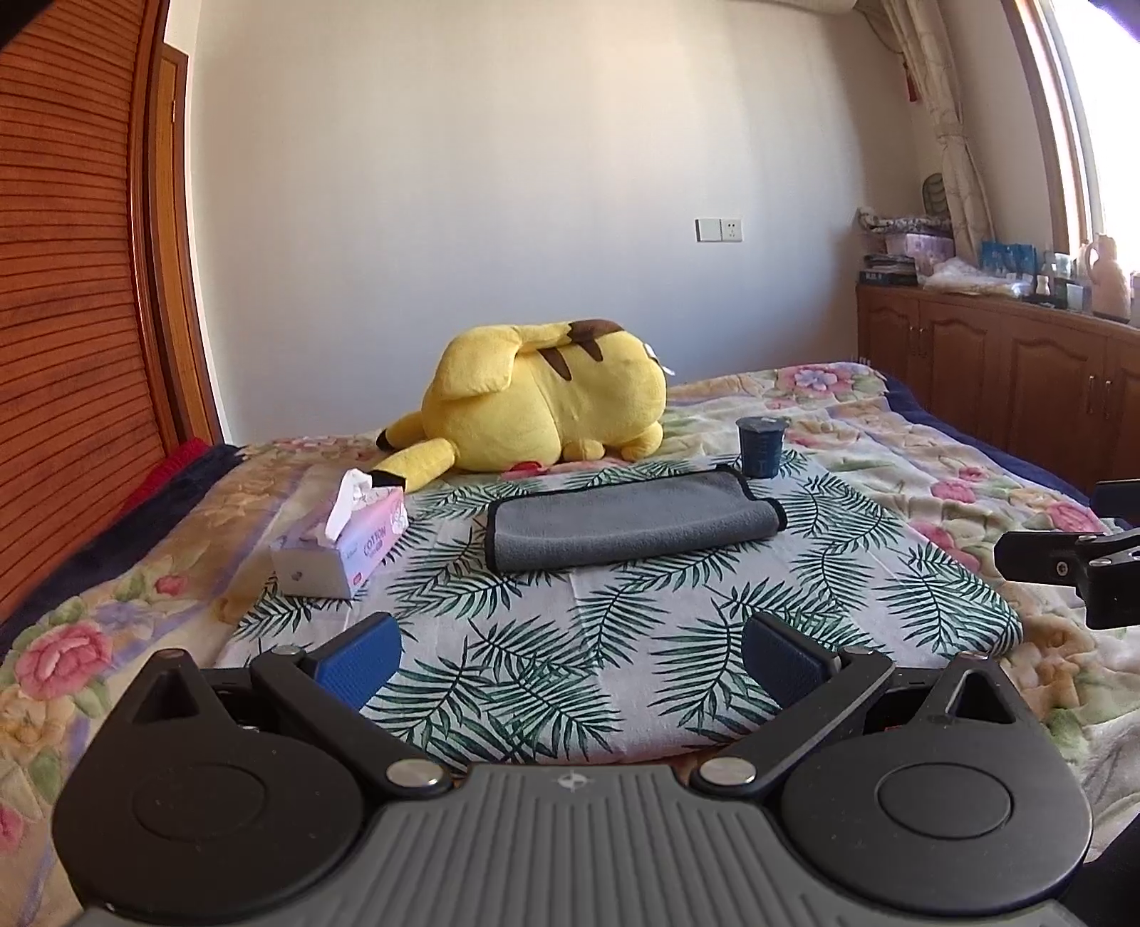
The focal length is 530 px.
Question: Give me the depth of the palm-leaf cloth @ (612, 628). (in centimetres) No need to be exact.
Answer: 38 centimetres

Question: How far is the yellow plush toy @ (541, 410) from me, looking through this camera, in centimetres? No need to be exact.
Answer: 75 centimetres

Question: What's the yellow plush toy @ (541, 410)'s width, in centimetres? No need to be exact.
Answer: 20 centimetres

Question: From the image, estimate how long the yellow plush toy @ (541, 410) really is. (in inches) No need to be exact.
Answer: 14 inches

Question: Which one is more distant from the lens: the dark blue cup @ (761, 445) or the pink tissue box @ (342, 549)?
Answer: The dark blue cup

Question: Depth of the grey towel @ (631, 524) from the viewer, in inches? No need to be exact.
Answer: 20 inches

